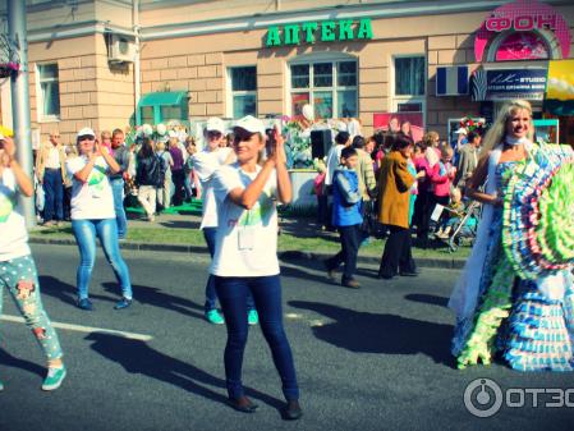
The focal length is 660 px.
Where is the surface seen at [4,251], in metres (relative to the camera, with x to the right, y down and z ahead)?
(-2.00, 0.25, 4.65)

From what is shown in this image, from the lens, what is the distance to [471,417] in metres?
4.28

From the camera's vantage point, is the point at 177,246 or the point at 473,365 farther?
the point at 177,246

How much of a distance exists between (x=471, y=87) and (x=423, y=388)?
13605 millimetres

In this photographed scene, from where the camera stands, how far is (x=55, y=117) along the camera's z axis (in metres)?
22.7

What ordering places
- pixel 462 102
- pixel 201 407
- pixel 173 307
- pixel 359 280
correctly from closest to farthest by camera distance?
1. pixel 201 407
2. pixel 173 307
3. pixel 359 280
4. pixel 462 102

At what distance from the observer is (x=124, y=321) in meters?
6.63

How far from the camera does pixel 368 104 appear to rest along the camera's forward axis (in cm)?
1872

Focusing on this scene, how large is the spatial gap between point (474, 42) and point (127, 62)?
1117 cm

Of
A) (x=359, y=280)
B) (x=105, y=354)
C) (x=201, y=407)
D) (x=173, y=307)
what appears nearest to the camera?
(x=201, y=407)

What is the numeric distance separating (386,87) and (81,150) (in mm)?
12828

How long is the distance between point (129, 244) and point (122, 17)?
12420mm

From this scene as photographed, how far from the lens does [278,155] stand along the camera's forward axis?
3959 mm

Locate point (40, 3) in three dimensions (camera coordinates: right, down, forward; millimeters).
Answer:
(-8372, -7201, 22320)

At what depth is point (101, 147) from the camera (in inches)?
269

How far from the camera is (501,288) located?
4.97m

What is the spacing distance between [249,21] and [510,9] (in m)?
7.49

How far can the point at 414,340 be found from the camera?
588 centimetres

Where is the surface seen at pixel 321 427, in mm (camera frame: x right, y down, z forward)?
(213, 1313, 4112)

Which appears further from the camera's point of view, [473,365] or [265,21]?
[265,21]

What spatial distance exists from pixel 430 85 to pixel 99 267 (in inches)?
445

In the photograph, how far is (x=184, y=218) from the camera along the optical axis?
15.5 metres
